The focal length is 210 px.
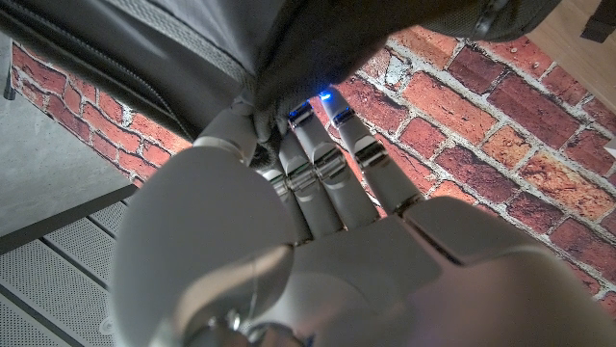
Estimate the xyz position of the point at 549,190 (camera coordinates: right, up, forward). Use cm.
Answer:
(52.1, -2.2, 45.3)

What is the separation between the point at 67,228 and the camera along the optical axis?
3.556 ft

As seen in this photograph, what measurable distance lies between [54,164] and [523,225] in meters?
1.648

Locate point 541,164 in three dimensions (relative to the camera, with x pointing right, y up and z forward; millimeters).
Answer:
(492, 27, 442)

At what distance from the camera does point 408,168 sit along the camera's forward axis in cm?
49.7

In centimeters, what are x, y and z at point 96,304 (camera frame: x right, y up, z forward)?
(-92.2, -51.3, 95.6)

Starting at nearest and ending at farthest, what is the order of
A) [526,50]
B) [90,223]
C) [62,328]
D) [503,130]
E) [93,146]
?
[526,50] → [503,130] → [93,146] → [62,328] → [90,223]

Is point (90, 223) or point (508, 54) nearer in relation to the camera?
point (508, 54)

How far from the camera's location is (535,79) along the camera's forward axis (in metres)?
0.396

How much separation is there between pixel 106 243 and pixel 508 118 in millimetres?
1671

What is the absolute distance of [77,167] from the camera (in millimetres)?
1032

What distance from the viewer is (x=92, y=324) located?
906 millimetres

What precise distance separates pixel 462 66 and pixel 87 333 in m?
1.496

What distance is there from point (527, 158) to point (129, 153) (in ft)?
3.263

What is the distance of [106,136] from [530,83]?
3.348ft

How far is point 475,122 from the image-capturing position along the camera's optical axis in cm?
43.6

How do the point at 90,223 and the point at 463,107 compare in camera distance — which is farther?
the point at 90,223

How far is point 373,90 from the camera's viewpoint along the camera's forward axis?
45.6cm

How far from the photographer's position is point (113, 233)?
3.889ft

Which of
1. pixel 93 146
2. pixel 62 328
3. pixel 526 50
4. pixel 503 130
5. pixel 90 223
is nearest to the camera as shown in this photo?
pixel 526 50

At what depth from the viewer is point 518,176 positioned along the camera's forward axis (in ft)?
1.501

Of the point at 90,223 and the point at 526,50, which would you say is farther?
the point at 90,223

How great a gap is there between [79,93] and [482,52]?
98.4 centimetres
